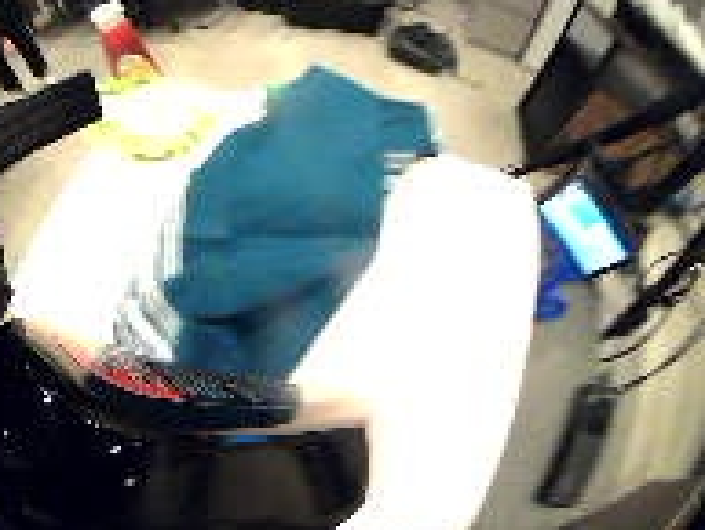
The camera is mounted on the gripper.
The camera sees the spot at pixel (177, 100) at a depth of 28.1 centimetres.
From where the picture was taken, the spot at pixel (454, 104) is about 116.8 centimetres away.
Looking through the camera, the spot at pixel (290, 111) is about 25.6 centimetres away.
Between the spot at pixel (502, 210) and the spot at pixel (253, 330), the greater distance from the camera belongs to the spot at pixel (502, 210).
